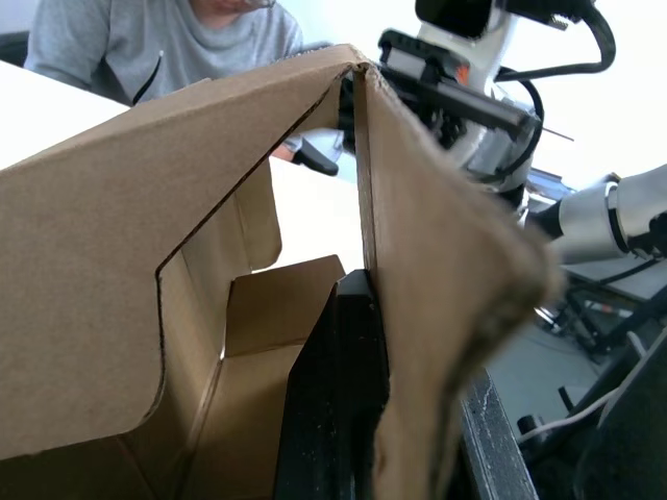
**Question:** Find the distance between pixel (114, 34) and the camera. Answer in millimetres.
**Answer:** about 723 millimetres

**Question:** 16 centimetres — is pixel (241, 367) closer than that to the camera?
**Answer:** yes

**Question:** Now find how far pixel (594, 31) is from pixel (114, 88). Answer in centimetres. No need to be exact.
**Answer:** about 83 centimetres

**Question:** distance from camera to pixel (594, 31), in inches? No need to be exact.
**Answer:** about 7 inches

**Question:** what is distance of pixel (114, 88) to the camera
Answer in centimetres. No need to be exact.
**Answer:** about 78 centimetres

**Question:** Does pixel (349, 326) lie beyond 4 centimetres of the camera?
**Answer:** yes

